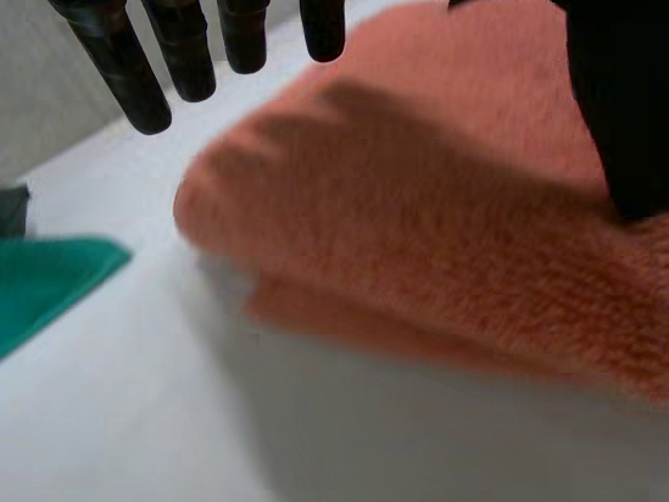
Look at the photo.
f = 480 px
- the green cloth @ (9, 297)–the spot at (32, 16) distance: 17.1 in
- the spot at (127, 141) depth: 19.1 in
- far object the spot at (104, 113) vs the green cloth @ (9, 297): the spot at (104, 113)
- the spot at (128, 380) observed depth: 7.2 in
